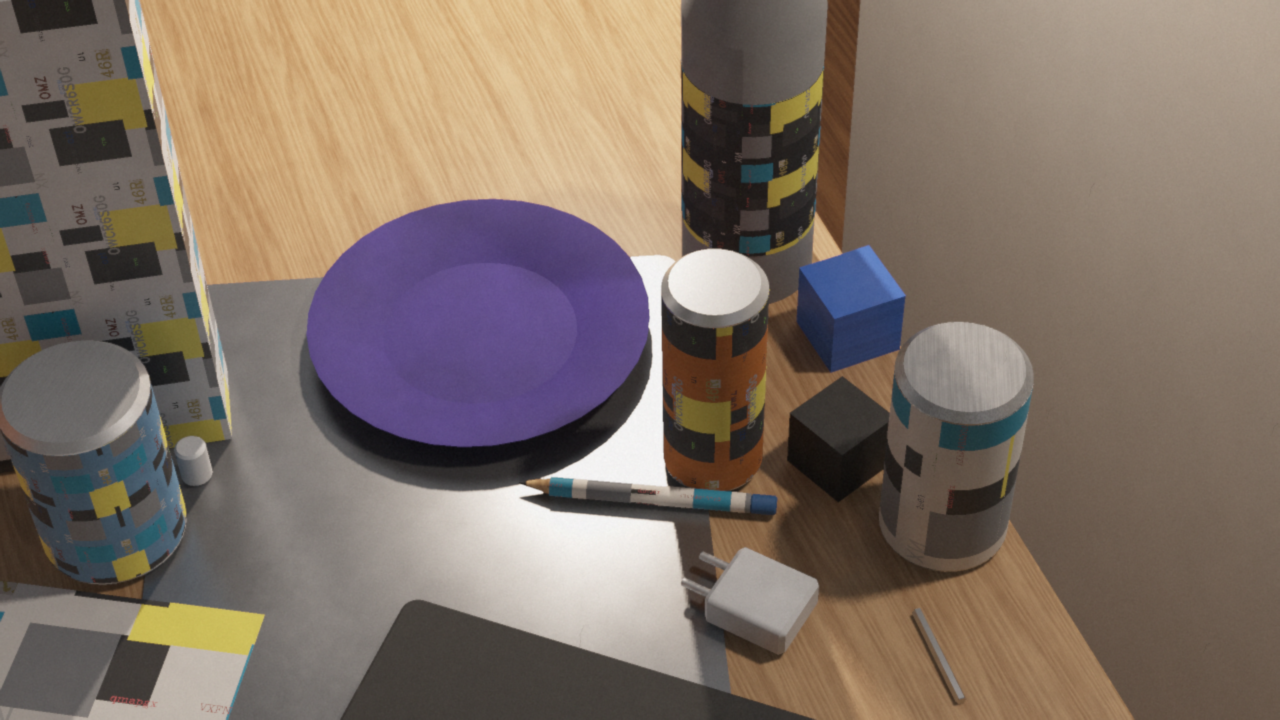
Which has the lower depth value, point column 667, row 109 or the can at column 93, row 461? The can at column 93, row 461.
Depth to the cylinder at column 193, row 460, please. 110.3 cm.
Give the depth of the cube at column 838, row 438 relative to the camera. 108.6 cm.
